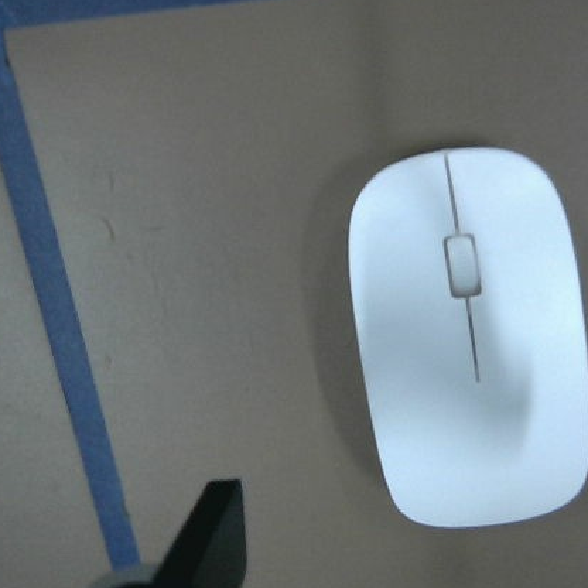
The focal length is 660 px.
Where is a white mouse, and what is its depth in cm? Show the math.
Pixel: (467, 300)
Edge pixels: (360, 350), (583, 322)
Size in pixels = sqrt((583 - 360)^2 + (350 - 322)^2) = 225 px
Actual size ≈ 5.7 cm
Depth = focal length * actual size / size in pixels = 660 * 5.7 / 225 = 16.7 cm
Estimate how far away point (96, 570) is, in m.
0.218
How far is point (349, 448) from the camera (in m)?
0.203
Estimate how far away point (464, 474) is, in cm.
18.0
